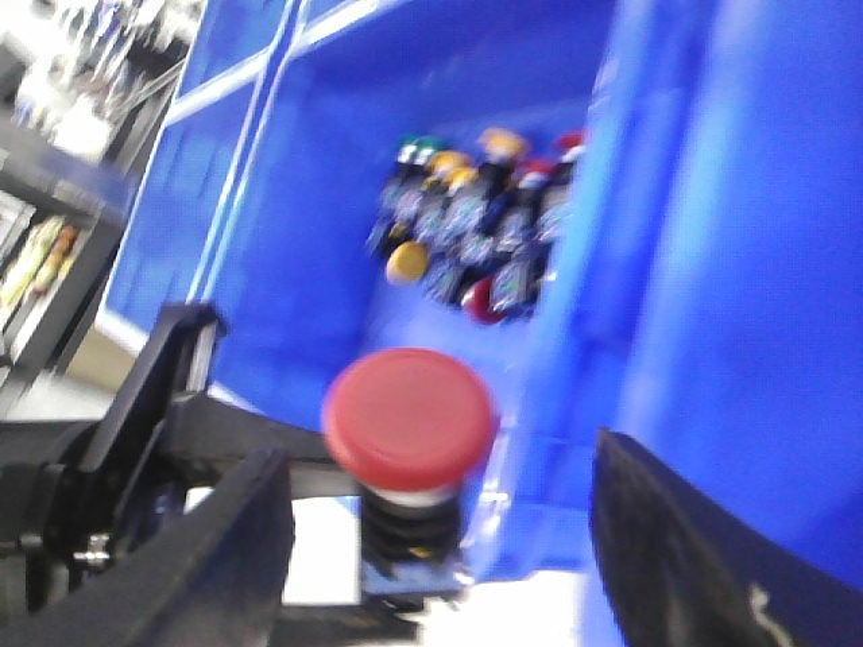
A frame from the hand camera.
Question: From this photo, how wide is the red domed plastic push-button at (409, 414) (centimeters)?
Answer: 3.8 centimeters

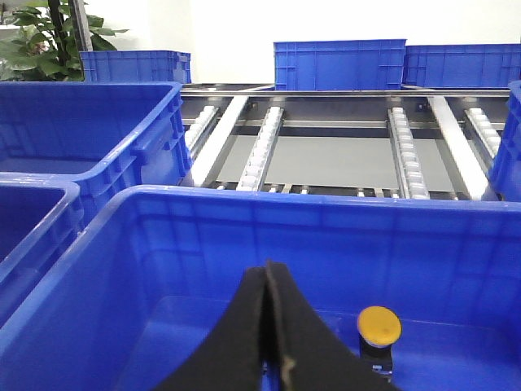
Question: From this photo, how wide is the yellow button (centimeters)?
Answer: 3.8 centimeters

